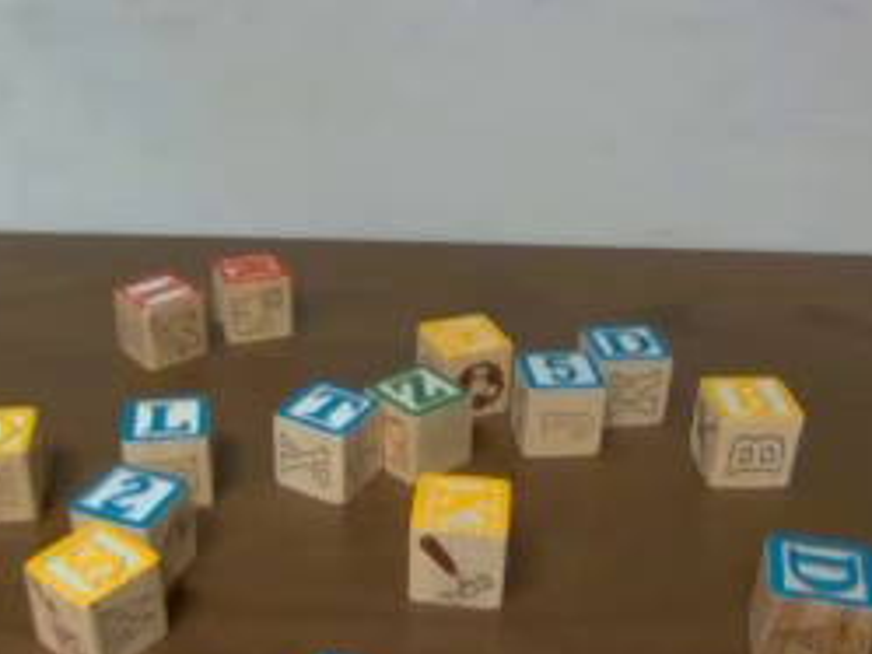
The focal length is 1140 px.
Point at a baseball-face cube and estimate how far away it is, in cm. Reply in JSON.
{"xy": [92, 575], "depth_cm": 33.2}
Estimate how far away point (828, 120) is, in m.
0.568
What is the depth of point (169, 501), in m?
0.362
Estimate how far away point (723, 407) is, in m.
0.413
